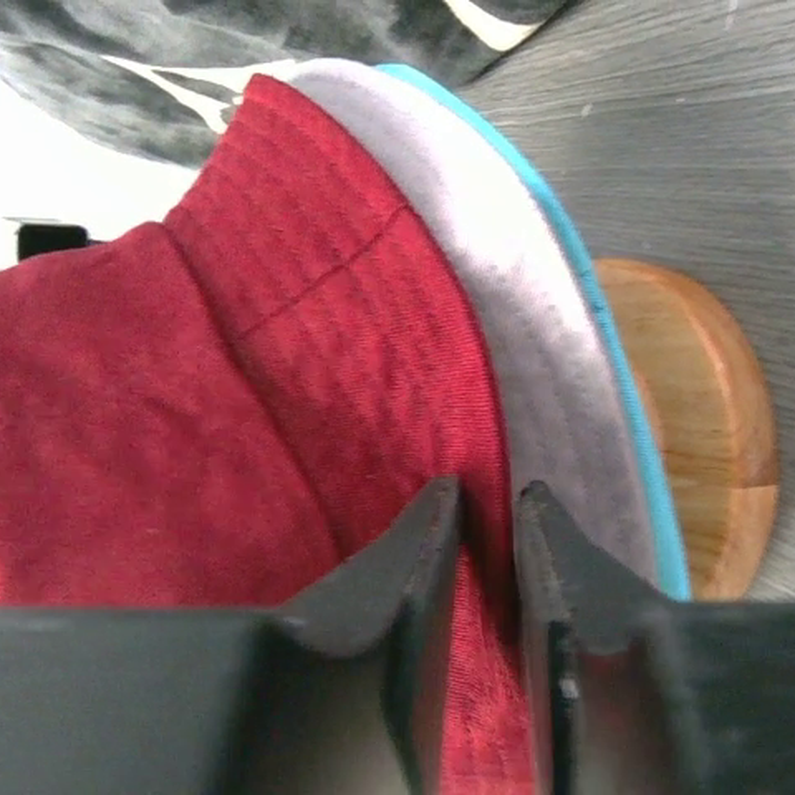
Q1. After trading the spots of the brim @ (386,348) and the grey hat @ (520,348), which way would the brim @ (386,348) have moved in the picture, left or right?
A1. right

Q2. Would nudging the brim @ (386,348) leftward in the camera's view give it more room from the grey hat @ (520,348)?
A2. yes

